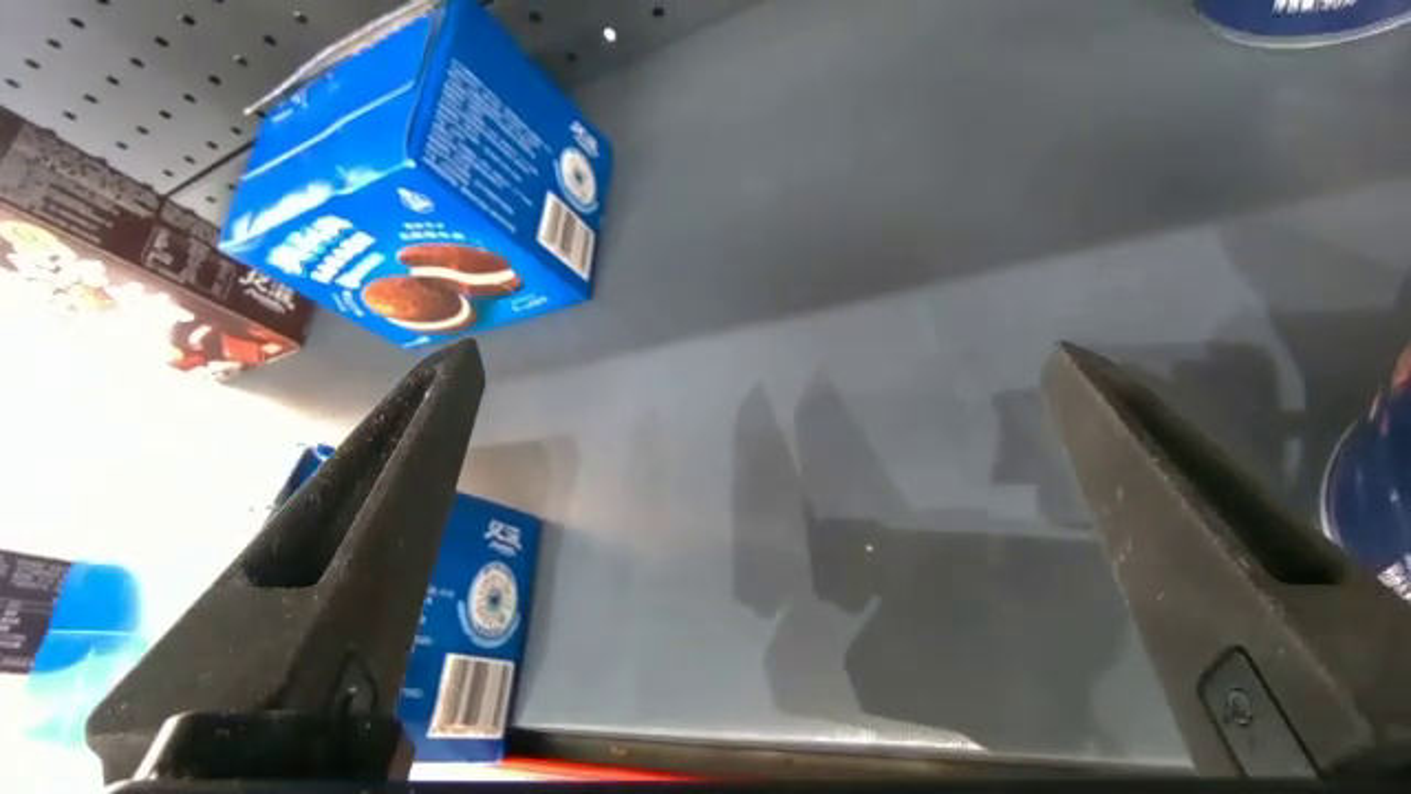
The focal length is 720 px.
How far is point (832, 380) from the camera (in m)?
0.225
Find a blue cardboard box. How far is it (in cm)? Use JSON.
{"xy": [424, 188], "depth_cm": 22.6}
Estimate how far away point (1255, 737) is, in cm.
7.4
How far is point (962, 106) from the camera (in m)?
0.241
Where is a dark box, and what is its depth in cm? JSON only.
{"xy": [111, 254], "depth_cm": 31.9}
